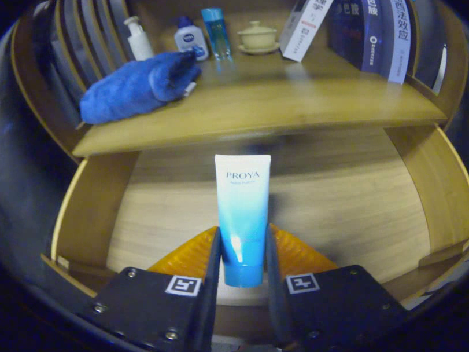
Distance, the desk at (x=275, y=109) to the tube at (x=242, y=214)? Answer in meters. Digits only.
0.125
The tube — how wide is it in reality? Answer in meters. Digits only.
0.033
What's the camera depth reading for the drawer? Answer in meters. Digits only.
0.241
